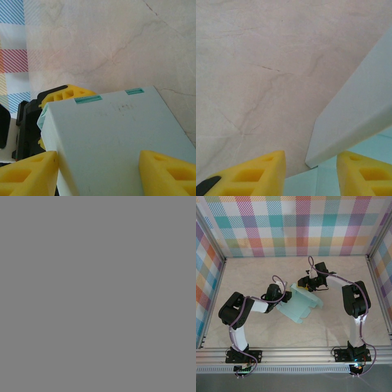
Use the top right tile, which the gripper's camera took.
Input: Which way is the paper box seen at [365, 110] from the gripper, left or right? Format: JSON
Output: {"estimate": "right"}
